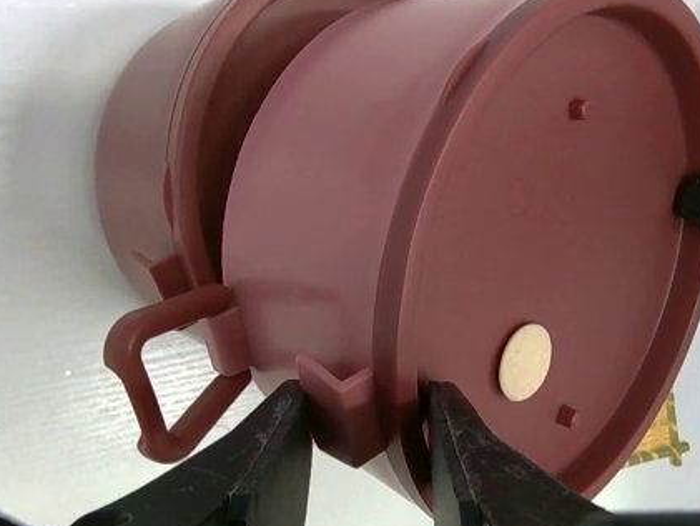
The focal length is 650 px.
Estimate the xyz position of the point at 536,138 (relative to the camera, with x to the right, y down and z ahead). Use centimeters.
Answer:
(4.1, -2.7, 14.4)

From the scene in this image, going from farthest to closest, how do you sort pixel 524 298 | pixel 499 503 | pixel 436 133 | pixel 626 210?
pixel 626 210, pixel 524 298, pixel 436 133, pixel 499 503

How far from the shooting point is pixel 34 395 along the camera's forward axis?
24.6 cm

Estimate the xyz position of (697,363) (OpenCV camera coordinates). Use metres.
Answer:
(0.322, 0.092, 0.575)

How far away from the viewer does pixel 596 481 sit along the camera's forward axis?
193mm

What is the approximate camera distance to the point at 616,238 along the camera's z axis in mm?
179

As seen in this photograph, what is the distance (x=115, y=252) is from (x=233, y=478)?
0.181 m

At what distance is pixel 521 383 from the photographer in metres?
0.165

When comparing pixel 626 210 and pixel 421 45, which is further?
pixel 626 210

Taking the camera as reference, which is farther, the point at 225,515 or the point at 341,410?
the point at 341,410

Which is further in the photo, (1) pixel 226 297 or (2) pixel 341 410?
(1) pixel 226 297

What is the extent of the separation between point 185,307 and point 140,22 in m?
0.151

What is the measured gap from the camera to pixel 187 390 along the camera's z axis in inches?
11.09

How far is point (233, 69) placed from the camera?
16.6 cm

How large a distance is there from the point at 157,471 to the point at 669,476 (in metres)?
0.490

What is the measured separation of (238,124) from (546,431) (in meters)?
0.119

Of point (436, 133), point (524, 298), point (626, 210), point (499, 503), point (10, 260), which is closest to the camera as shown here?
point (499, 503)

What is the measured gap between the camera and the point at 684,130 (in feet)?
0.608

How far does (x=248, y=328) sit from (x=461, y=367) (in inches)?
2.05

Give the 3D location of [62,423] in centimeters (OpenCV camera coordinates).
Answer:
(-11.1, 6.2, 25.3)

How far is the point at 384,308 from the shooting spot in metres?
0.119

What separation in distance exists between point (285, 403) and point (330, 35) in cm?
8.9

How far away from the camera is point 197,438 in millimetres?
161
